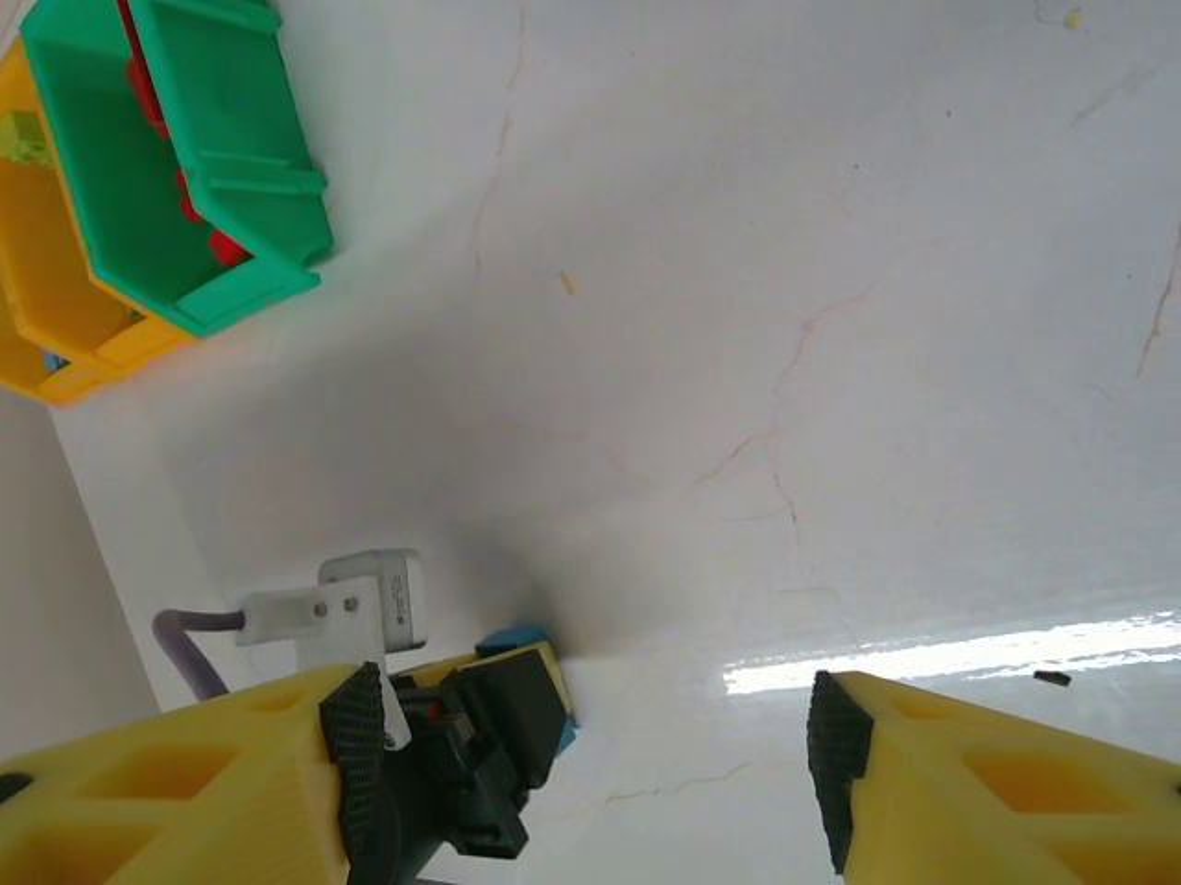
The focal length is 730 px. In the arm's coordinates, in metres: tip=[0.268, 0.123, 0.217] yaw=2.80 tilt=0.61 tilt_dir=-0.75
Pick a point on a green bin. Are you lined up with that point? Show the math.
Green bin: pixel (259, 203)
Spot straight below the gripper: (903, 425)
Error right in the image ≈ -0.302 m
Error up in the image ≈ 0.085 m
Image right, in the arm's axes = (cos(yaw), sin(yaw)) = (cos(2.80), sin(2.80)) = (-0.942, 0.335)
Image up, in the arm's axes = (-sin(yaw), cos(yaw)) = (-0.335, -0.942)
Move = error right * image right + error up * image up = -0.302 * (-0.942, 0.335) + 0.085 * (-0.335, -0.942) = (0.256, -0.181) m
Goal = tip + move = (0.268, 0.123) + (0.256, -0.181) = (0.524, -0.058) m
Length of the move = sqrt(0.256^2 + (-0.181)^2) = 0.314 m
Lined up (within 0.02 m)? 0.314 >= 0.02, so no
